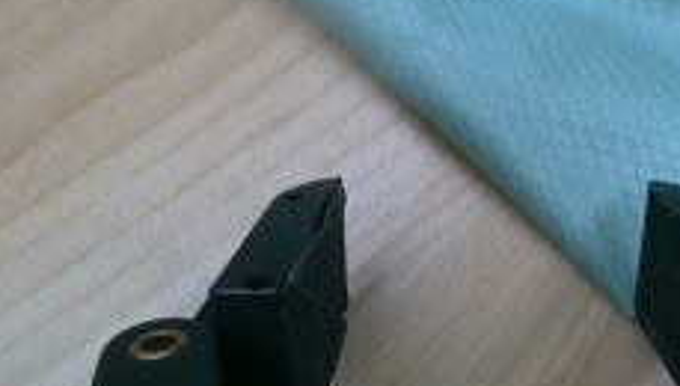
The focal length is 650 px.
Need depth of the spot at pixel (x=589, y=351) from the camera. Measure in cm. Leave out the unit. 10.4
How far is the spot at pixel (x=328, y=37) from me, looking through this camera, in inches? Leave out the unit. 5.3
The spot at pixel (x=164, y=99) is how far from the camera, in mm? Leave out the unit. 136
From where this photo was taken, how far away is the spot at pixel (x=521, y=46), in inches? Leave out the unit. 4.3
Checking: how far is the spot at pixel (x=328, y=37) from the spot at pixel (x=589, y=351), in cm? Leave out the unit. 8.0
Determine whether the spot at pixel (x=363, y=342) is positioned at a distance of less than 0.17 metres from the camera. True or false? True.
